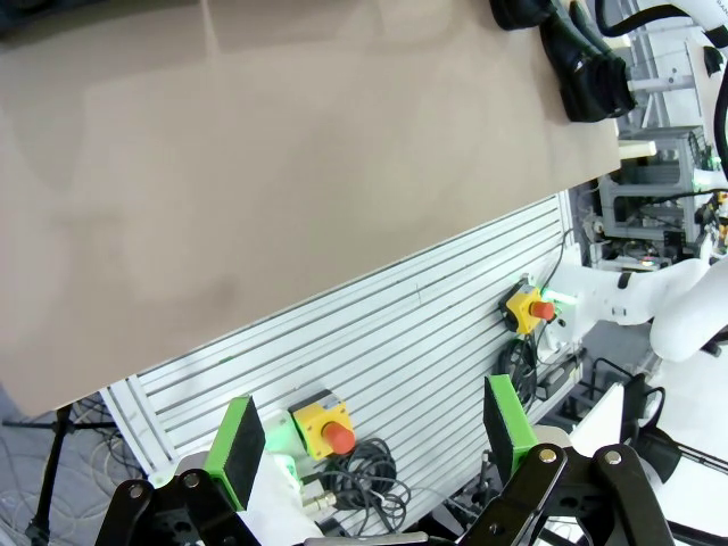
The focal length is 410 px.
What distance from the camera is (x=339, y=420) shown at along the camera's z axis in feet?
1.96

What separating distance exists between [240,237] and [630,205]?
8.856 ft

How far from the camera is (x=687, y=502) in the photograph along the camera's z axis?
2.06 meters

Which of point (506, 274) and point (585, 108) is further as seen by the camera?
point (506, 274)

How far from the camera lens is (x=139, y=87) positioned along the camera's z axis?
0.33m

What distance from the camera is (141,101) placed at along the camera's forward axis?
1.085 ft

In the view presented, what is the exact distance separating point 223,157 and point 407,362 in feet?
1.62

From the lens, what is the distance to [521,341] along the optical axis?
2.851 feet

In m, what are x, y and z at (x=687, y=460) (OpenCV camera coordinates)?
(2.510, 1.407, 2.289)

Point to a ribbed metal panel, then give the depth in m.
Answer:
(387,330), 0.700 m

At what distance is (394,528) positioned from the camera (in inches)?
28.84

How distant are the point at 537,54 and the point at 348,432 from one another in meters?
0.72

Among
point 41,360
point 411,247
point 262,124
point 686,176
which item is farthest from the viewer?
point 686,176

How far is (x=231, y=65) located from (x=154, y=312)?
26.2 centimetres

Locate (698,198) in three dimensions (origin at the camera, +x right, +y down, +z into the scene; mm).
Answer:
(1947, -476, 1821)

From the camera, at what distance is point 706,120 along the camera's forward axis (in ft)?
4.98

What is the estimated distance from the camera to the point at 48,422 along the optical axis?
0.99 m
